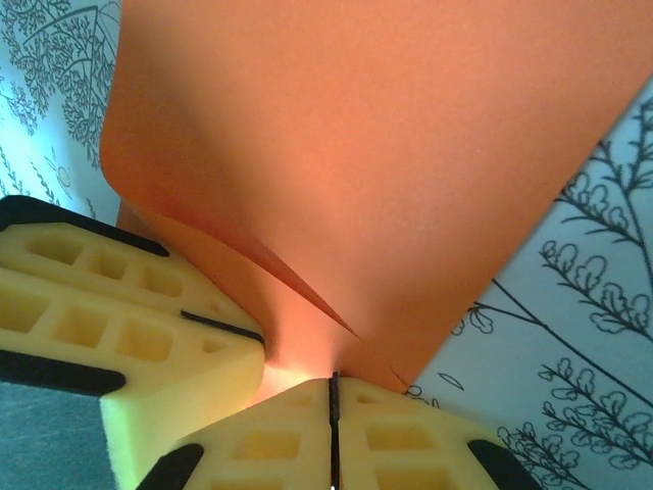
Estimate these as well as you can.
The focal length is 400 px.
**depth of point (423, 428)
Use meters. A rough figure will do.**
Approximately 0.07 meters.

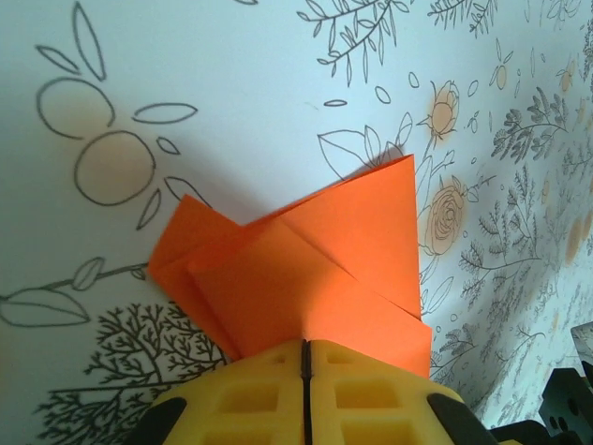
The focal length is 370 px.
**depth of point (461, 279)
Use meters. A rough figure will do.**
Approximately 0.15 meters.

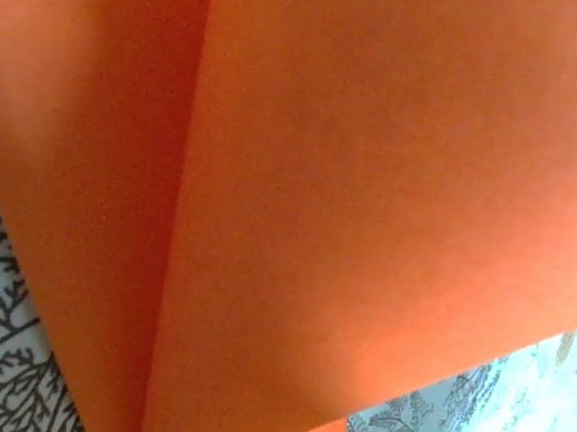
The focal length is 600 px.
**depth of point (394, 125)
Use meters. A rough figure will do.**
Approximately 0.06 meters.

